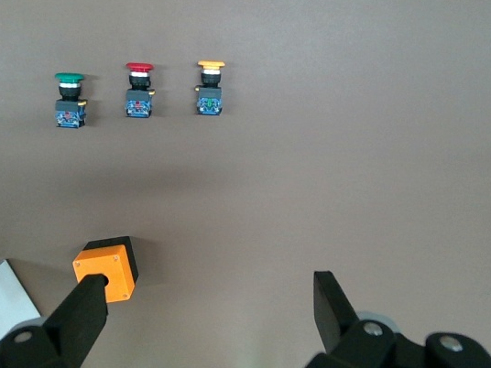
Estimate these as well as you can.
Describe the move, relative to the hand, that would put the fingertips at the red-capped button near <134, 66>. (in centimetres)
12.5 centimeters left, 13.8 centimeters up and 35.6 centimeters forward

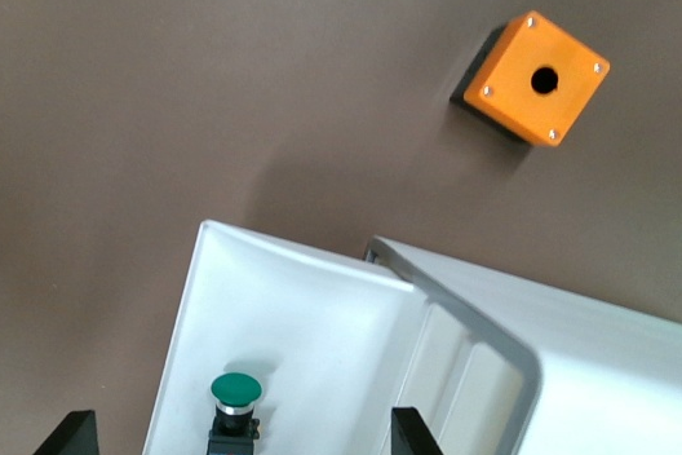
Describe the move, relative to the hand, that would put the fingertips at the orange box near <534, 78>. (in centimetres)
21.1 centimeters right, 15.5 centimeters up and 23.5 centimeters forward

